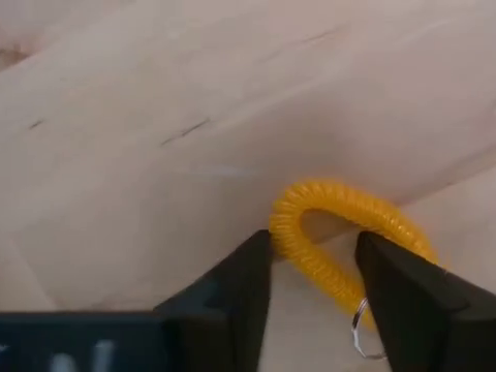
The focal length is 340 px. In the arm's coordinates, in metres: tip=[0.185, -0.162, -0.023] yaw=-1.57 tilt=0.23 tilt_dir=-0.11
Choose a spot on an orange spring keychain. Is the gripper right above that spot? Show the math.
Orange spring keychain: at (342, 233)
Spot straight below the gripper: (318, 247)
Gap right in the image ≈ 0.007 m
Gap up in the image ≈ 0.005 m
Image right, in the arm's axes = (cos(yaw), sin(yaw)) = (cos(-1.57), sin(-1.57)) = (0.001, -1.000)
Image up, in the arm's axes = (-sin(yaw), cos(yaw)) = (1.000, 0.001)
Move = gap right × image right + gap up × image up = 0.007 × (0.001, -1.000) + 0.005 × (1.000, 0.001) = (0.005, -0.007) m
Target = tip + move = (0.185, -0.162) + (0.005, -0.007) = (0.190, -0.169) m
Distance to move = √(0.005² + (-0.007)²) = 0.009 m
Lined up (within 0.02 m)? 0.009 < 0.02, so yes
